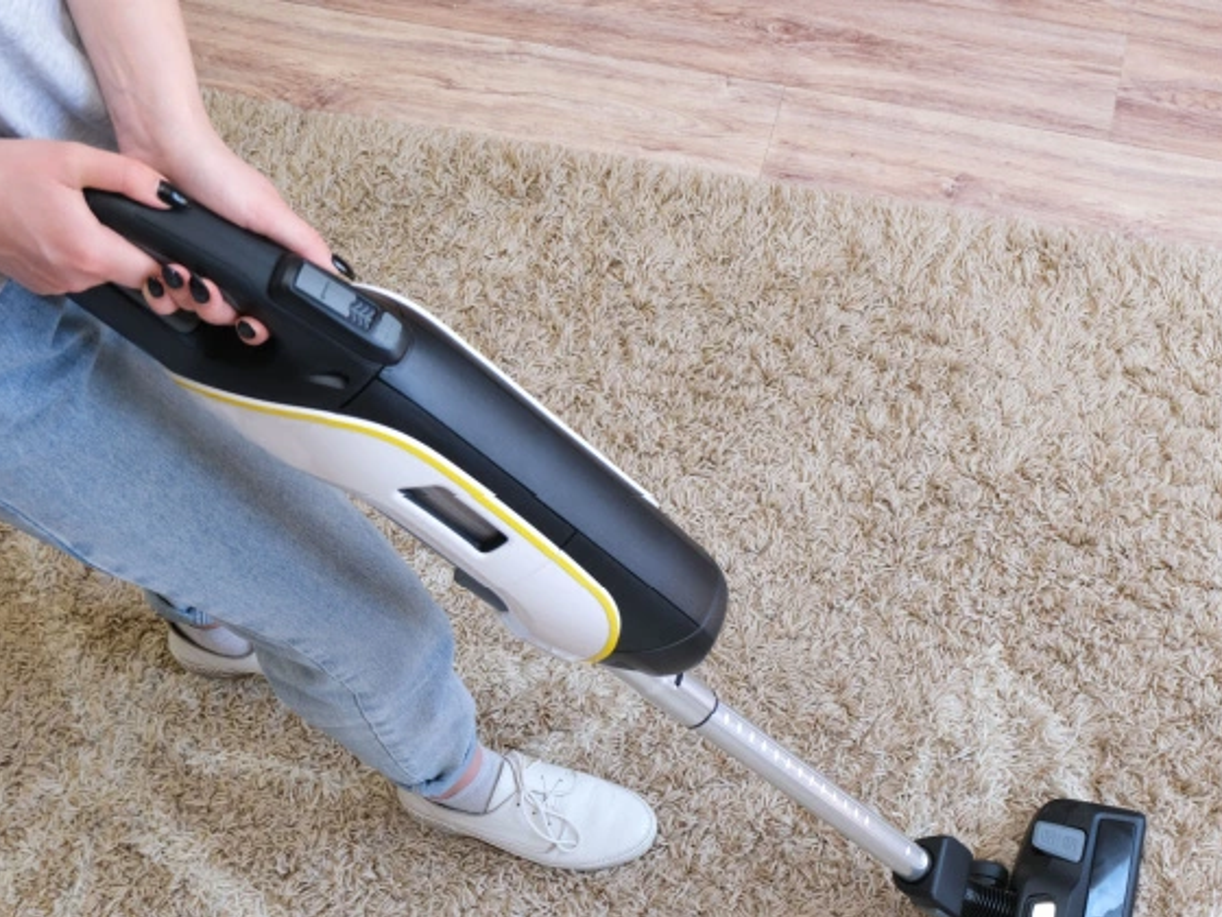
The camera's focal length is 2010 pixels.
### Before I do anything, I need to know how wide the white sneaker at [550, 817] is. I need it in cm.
approx. 8.9 centimeters

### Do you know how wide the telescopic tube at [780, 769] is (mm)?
approx. 29 millimeters

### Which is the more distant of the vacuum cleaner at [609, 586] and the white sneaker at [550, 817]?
the white sneaker

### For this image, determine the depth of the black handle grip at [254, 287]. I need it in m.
approx. 1.230 meters

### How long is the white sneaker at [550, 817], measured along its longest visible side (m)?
approx. 0.235 meters

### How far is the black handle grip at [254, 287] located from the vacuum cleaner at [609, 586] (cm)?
approx. 29.7 centimeters

